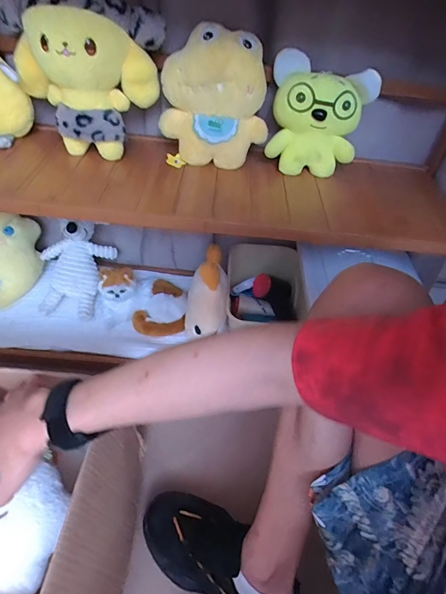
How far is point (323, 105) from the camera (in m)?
0.595
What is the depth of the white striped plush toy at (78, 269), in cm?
80.7
